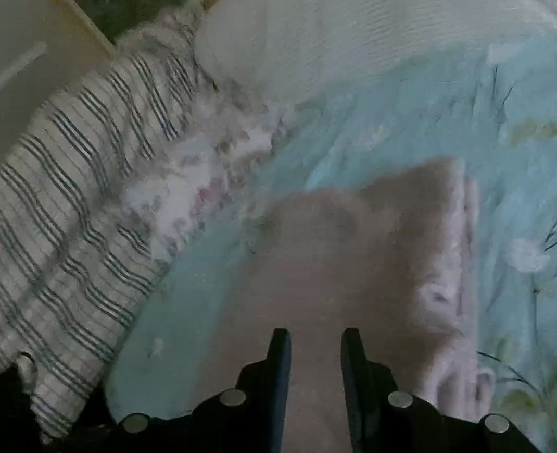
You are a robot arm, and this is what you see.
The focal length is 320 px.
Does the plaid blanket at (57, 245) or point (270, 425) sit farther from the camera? plaid blanket at (57, 245)
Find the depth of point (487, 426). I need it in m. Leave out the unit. 0.056
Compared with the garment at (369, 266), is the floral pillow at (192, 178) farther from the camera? Yes
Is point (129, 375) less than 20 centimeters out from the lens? No
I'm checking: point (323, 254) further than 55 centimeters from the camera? No
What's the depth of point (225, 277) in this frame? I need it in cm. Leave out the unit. 43.8
